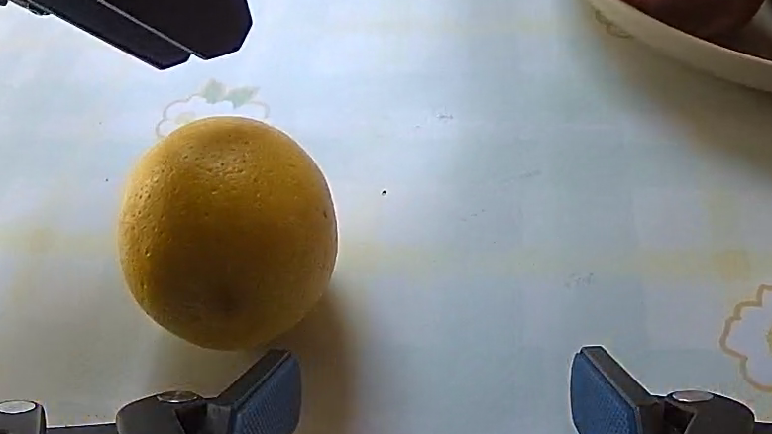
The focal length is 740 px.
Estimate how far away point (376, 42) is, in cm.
26.9
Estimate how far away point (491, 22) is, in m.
0.274
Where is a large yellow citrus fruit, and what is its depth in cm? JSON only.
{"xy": [224, 222], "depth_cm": 15.4}
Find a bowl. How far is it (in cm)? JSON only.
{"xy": [747, 61], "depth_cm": 21.1}
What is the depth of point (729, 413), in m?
0.087
